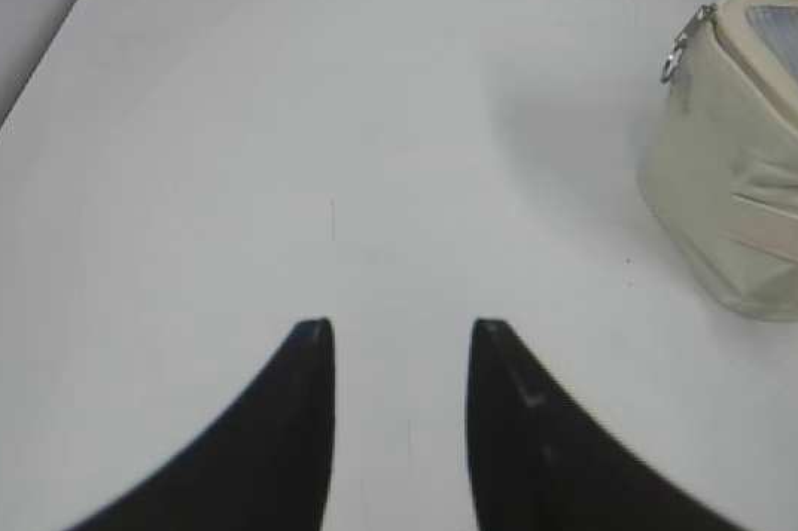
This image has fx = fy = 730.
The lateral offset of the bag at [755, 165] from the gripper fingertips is 7.4 in to the right.
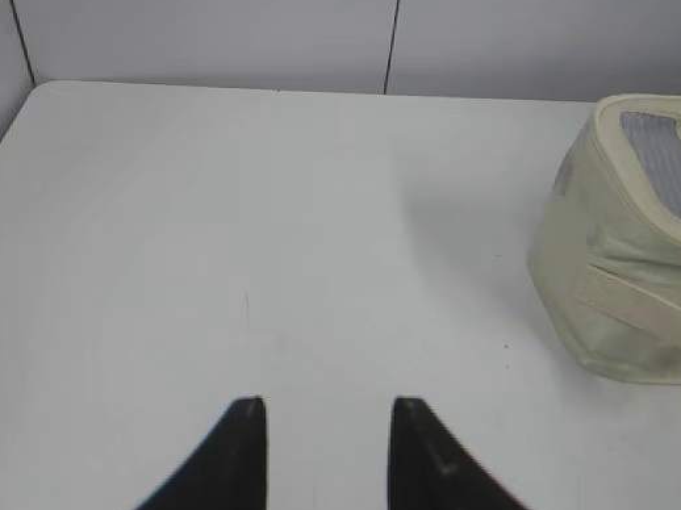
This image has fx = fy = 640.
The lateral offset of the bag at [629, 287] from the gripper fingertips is 7.3 in to the right.
